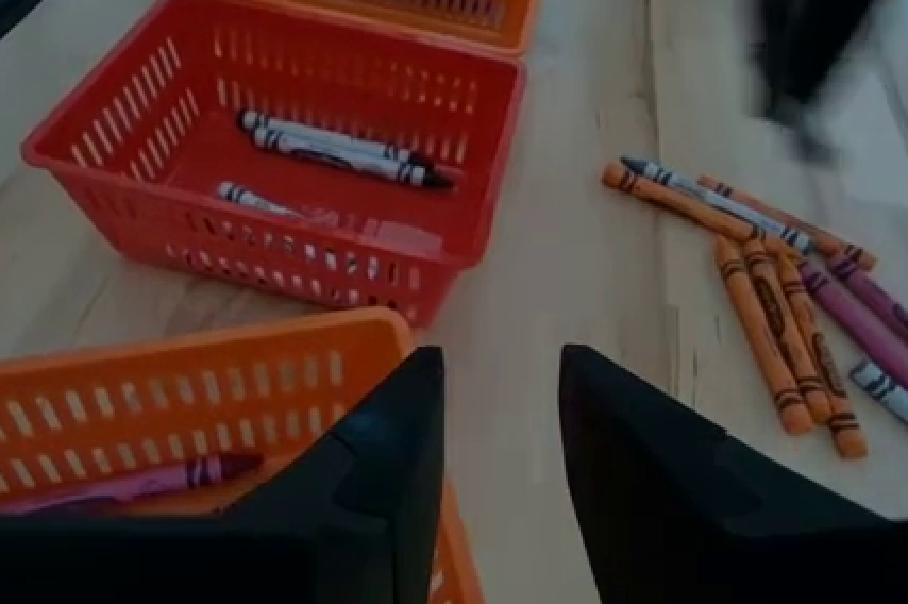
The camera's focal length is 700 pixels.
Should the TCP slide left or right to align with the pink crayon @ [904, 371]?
Going by the photo, right.
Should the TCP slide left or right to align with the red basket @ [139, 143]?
Going by the photo, left.
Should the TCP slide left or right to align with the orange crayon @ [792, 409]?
Going by the photo, right.
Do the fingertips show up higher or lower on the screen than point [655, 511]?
The fingertips are higher in the shot.
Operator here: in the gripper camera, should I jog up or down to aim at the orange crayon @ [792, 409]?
Shift down, then it points at the orange crayon @ [792, 409].
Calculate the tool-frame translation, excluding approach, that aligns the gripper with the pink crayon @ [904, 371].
To center the pink crayon @ [904, 371] on the tool axis, the gripper moves 17.2 cm right and 7.9 cm down.
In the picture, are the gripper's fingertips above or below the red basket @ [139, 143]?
In the picture, the gripper's fingertips are below the red basket @ [139, 143].
